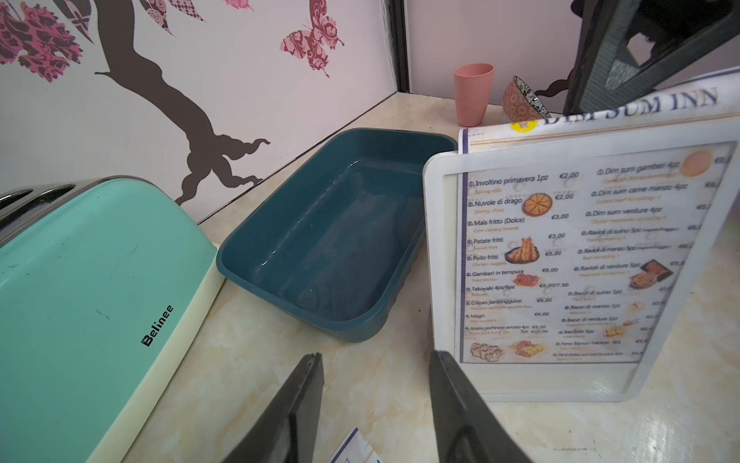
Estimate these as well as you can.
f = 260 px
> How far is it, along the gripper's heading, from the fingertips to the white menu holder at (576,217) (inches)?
Estimated 2.8 inches.
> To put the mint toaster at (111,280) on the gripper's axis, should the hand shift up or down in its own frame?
The gripper should go down.
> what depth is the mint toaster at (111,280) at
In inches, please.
It's roughly 10.0 inches from the lens.
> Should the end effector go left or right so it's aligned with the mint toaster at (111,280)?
That's left.
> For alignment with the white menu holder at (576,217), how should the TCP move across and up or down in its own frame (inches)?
You'd move 4.6 inches right and 0.9 inches up.
